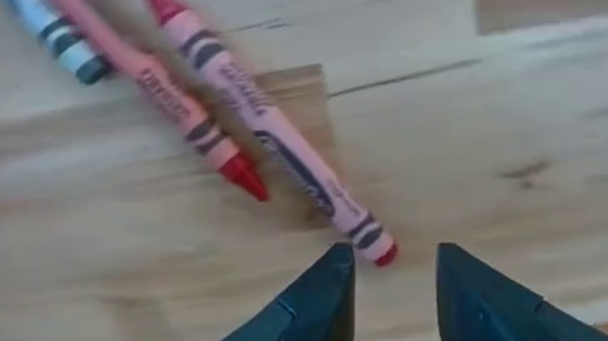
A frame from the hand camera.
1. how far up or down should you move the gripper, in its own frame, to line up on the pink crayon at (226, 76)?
Move 4.2 centimeters up.
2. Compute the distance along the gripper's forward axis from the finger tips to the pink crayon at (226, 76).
2.3 centimeters more.
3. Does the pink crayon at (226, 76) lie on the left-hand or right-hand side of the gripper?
Left!
